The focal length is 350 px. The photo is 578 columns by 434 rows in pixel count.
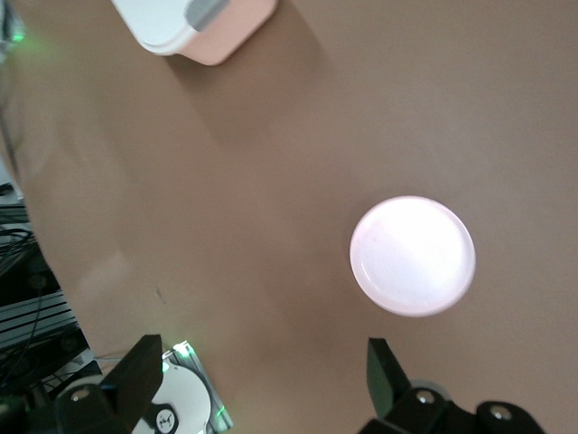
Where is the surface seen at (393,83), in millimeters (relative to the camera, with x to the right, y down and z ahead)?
(162, -214, 553)

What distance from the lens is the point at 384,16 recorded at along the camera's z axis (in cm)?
55.2

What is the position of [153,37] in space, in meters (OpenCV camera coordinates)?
(-0.209, -0.276, 0.529)

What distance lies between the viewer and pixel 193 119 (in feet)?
2.256

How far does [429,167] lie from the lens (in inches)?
21.33

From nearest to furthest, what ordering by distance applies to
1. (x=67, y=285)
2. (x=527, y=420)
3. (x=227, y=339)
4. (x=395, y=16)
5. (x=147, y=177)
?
(x=527, y=420), (x=395, y=16), (x=227, y=339), (x=147, y=177), (x=67, y=285)

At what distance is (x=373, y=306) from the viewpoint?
0.585 metres

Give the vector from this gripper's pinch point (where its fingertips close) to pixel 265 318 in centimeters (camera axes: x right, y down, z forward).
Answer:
(-3.7, 12.9, 49.3)

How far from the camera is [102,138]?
0.774 meters

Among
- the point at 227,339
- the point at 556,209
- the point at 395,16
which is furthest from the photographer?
the point at 227,339

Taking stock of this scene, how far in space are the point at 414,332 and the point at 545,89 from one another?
1.325ft

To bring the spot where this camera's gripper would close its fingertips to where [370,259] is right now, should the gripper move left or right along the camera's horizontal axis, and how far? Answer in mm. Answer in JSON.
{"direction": "right", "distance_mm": 142}

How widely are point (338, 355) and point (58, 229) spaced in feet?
2.364

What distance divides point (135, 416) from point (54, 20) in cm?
99.3

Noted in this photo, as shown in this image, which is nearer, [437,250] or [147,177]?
[437,250]

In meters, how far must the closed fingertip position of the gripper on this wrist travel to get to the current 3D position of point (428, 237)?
0.442

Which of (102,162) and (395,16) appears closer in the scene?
(395,16)

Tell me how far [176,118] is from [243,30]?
0.714 ft

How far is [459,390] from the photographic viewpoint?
54.5cm

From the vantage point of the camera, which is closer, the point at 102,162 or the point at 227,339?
the point at 227,339

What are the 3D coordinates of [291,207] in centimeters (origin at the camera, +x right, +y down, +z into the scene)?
(0.0, -1.9, 62.7)

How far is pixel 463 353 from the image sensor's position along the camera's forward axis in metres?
0.540

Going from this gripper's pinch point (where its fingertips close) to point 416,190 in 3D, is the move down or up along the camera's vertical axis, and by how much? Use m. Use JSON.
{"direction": "up", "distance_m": 0.104}

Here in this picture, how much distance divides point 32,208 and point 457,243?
0.968 m

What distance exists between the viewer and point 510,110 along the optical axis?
499mm

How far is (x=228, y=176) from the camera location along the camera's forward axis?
66.8 cm

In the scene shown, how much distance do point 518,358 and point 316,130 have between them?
1.549 ft
